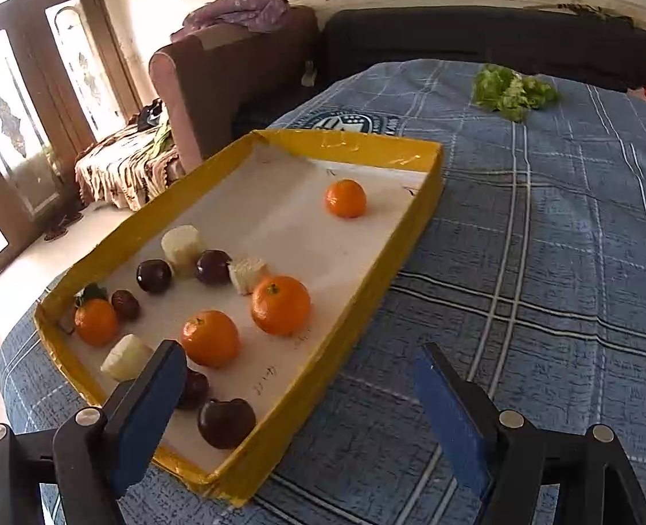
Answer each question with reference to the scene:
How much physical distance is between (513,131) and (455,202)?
0.176 metres

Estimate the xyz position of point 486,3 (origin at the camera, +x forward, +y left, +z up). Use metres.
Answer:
(1.146, -0.768, 1.154)

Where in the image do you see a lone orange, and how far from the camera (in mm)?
[346,197], 283 mm

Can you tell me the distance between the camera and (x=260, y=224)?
30.9cm

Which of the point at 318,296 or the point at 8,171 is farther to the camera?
the point at 8,171

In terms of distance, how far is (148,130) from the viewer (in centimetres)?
203.3

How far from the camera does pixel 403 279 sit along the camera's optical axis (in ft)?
0.773

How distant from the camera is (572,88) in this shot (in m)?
0.454

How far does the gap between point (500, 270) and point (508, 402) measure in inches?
3.90

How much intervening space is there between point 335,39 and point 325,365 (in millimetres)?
1707

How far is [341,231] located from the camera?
0.282 metres

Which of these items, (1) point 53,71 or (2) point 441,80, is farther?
(1) point 53,71

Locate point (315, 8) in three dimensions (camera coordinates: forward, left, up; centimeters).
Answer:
(157.0, 1.7, 139.1)

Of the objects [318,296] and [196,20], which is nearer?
[318,296]

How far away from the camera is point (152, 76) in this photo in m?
1.147

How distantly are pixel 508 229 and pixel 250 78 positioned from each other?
1403 mm

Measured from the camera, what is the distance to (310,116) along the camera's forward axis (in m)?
0.481

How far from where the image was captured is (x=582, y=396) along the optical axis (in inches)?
5.69
